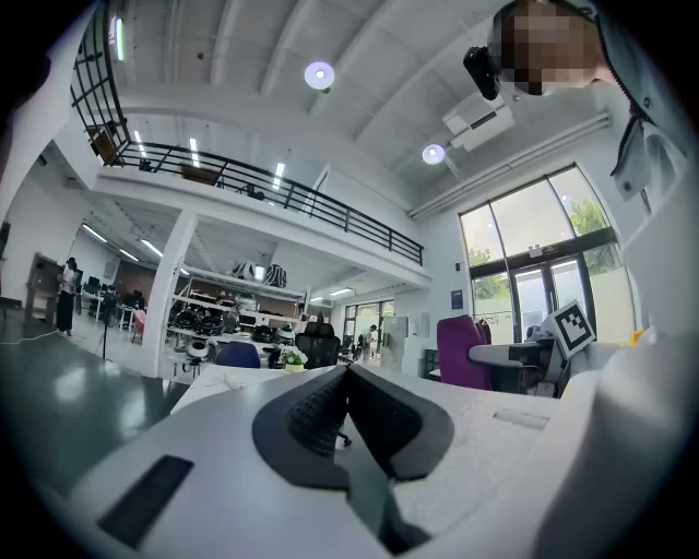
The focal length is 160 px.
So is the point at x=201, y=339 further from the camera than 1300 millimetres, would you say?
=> Yep.
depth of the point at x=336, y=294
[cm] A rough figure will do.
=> Roughly 530 centimetres from the viewpoint.
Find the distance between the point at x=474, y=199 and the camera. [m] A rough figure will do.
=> That's 3.51 metres.
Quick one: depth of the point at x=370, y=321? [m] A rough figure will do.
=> The camera is 5.55 metres from the point at x=370, y=321.
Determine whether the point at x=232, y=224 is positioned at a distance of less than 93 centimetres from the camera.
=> Nope.
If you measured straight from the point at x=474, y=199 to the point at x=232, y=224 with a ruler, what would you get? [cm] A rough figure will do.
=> I'd say 548 centimetres.
